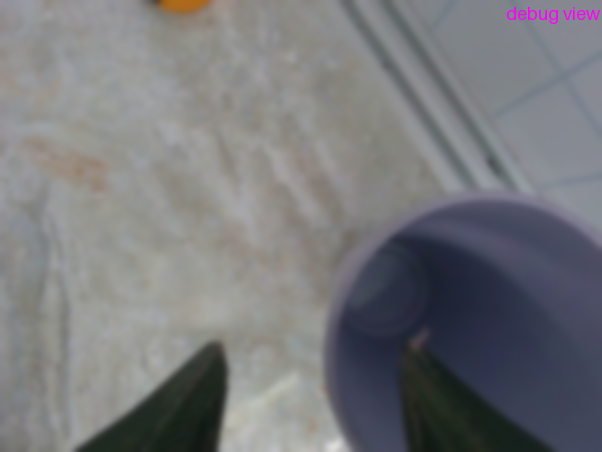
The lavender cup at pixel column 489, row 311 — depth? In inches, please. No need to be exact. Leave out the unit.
6

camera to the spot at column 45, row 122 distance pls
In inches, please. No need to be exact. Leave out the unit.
9

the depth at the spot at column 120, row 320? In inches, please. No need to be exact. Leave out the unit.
9

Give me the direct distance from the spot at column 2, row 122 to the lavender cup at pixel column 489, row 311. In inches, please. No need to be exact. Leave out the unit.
11

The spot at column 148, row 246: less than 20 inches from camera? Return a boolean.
true

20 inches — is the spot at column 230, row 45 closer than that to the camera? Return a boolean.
true

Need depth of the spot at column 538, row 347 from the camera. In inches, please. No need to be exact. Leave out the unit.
5

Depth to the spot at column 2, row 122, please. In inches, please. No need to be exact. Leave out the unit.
9

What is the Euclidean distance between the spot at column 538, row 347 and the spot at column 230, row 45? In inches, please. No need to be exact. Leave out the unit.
9

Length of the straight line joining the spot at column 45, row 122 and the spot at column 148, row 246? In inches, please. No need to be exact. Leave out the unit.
4

